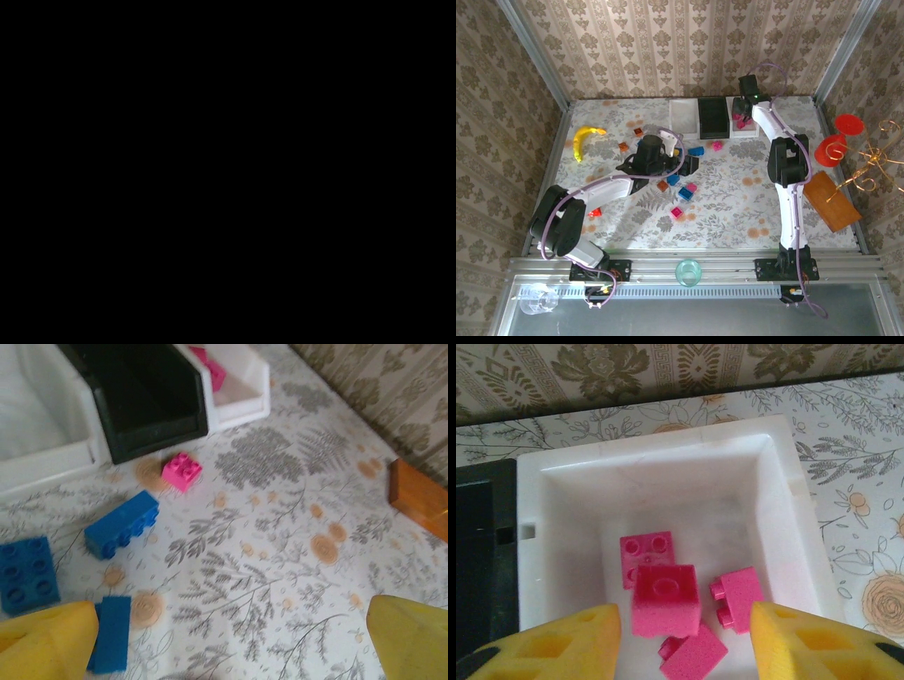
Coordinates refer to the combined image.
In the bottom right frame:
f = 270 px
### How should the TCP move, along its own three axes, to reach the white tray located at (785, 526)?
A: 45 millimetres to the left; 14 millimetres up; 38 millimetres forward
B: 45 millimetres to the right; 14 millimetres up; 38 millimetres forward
B: 45 millimetres to the right; 14 millimetres up; 38 millimetres forward

